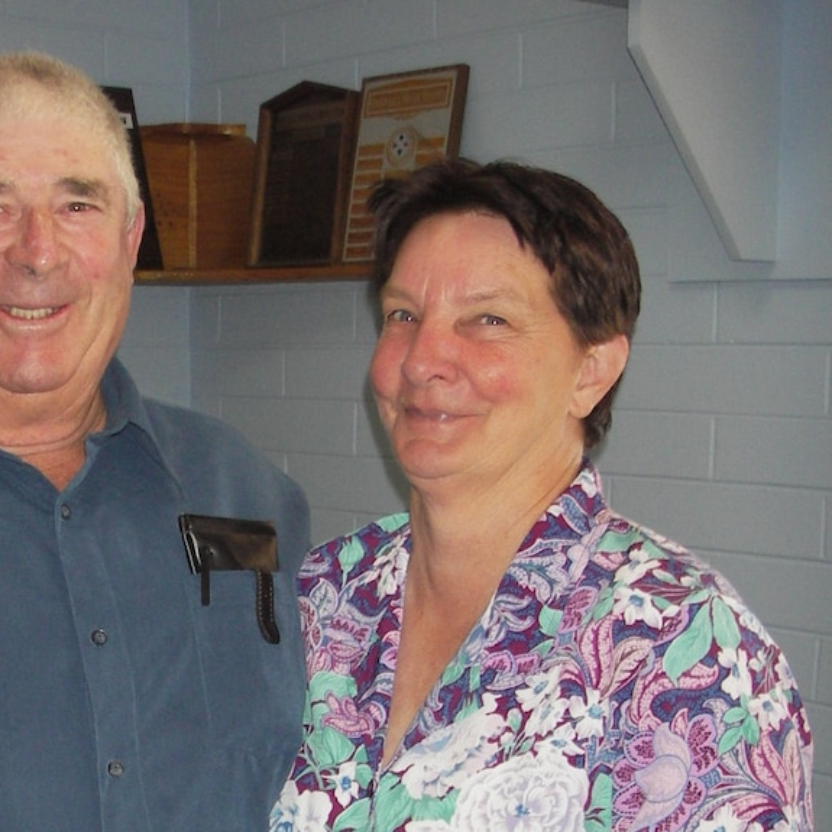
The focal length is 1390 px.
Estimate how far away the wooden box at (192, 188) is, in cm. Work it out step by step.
Edges: (200, 123), (200, 272)
Actual span ≈ 36.6 cm
Span in the image = 272 - 123 = 149 px
Distance from the camera = focal length × actual span / span in the image = 1390 × 36.6 / 149 = 341.4 cm
